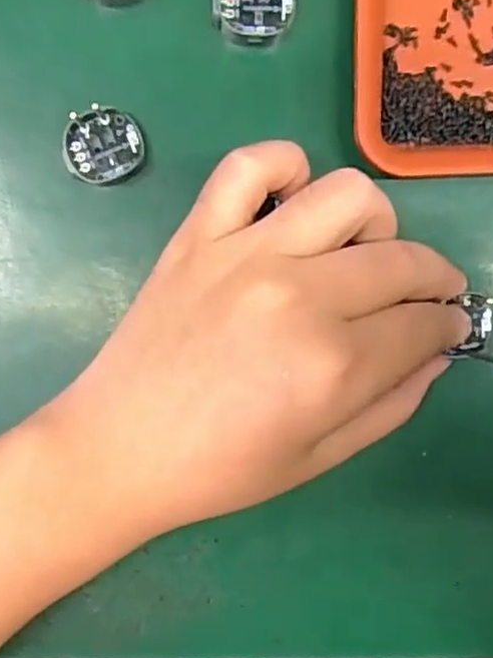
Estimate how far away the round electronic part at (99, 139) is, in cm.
24.5
